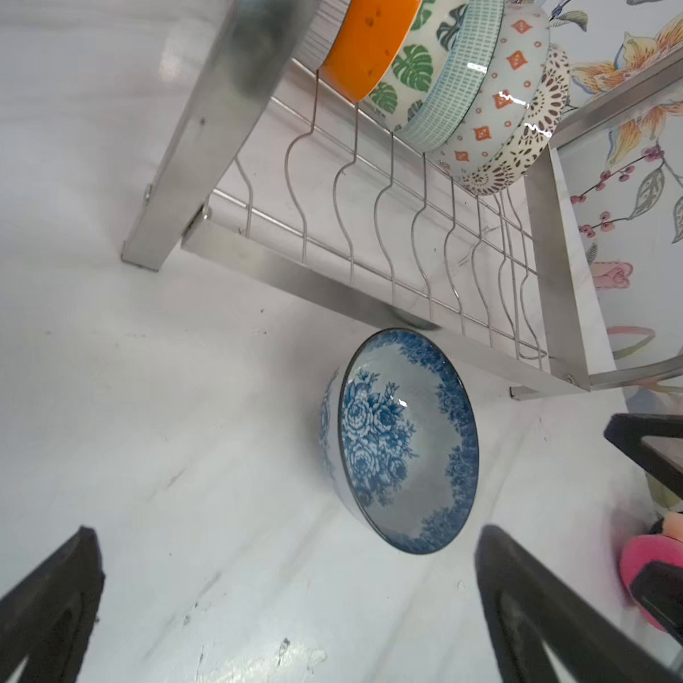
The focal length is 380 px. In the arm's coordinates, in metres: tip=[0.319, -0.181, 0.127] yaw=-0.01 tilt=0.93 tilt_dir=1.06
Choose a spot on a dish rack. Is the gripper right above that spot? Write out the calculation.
Dish rack: pixel (340, 289)
Where the gripper would land: (154, 509)
Gap right in the picture ≈ 0.068 m
Gap up in the picture ≈ 0.103 m
Picture right, in the arm's axes = (cos(yaw), sin(yaw)) = (cos(-0.01), sin(-0.01)) = (1.000, -0.010)
Picture up, in the arm's axes = (-sin(yaw), cos(yaw)) = (0.010, 1.000)
Move = gap right * picture right + gap up * picture up = 0.068 * (1.000, -0.010) + 0.103 * (0.010, 1.000) = (0.069, 0.102) m
New position = tip + move = (0.319, -0.181) + (0.069, 0.102) = (0.388, -0.079) m
Length of the move = sqrt(0.069^2 + 0.102^2) = 0.123 m
Lined up (within 0.02 m)? 0.123 >= 0.02, so no
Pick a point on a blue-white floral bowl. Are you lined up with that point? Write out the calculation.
Blue-white floral bowl: pixel (400, 440)
Where the gripper would land: (154, 509)
Gap right in the picture ≈ 0.165 m
Gap up in the picture ≈ 0.036 m
Picture right, in the arm's axes = (cos(yaw), sin(yaw)) = (cos(-0.01), sin(-0.01)) = (1.000, -0.010)
Picture up, in the arm's axes = (-sin(yaw), cos(yaw)) = (0.010, 1.000)
Move = gap right * picture right + gap up * picture up = 0.165 * (1.000, -0.010) + 0.036 * (0.010, 1.000) = (0.165, 0.034) m
New position = tip + move = (0.319, -0.181) + (0.165, 0.034) = (0.484, -0.147) m
Length of the move = sqrt(0.165^2 + 0.034^2) = 0.168 m
Lined up (within 0.02 m)? 0.168 >= 0.02, so no
